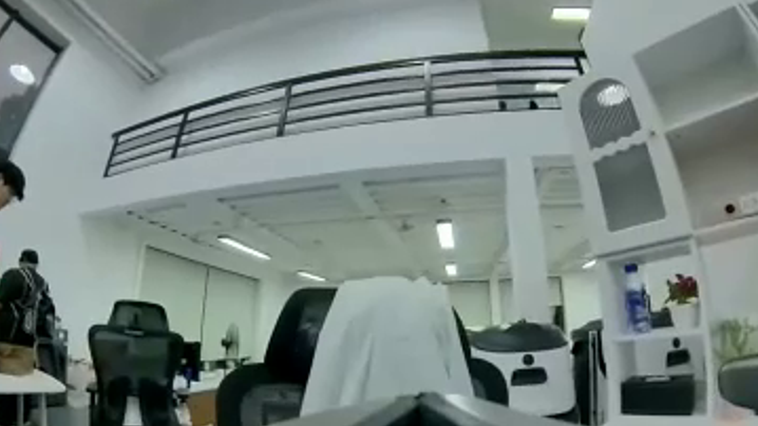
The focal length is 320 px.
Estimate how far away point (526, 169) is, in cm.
245.5
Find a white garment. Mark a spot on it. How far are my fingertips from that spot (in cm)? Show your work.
Where the fingertips would meet: at (436, 391), depth ≈ 11.0 cm
White garment: at (387, 340), depth ≈ 49.8 cm
Forward = object depth - fingertip depth = 49.8 - 11.0 = 38.8 cm
Right of the fingertips ≈ -5.2 cm
Down from the fingertips ≈ 10.0 cm
Distance = sqrt(forward^2 + right^2 + down^2) = sqrt(38.8^2 + (-5.2)^2 + 10.0^2) = 40.4 cm
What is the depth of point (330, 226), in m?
4.493
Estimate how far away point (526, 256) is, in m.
2.277
